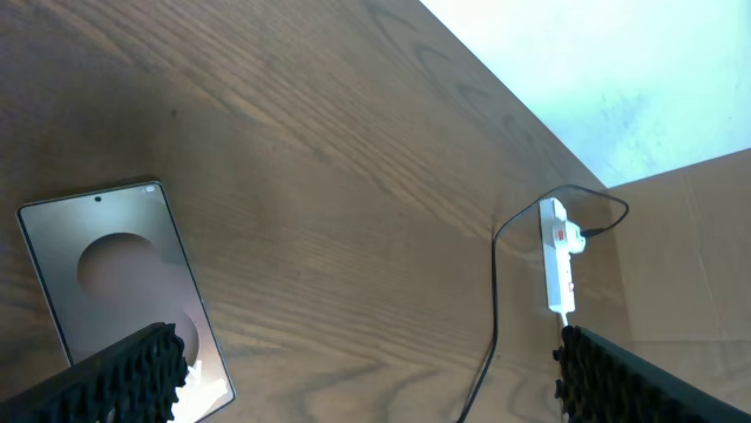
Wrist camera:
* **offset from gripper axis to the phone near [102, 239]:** left: 17.2 cm, then down: 4.7 cm
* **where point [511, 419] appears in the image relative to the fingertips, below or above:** below
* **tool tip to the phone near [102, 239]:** 22.3 cm
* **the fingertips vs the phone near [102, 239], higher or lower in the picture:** lower
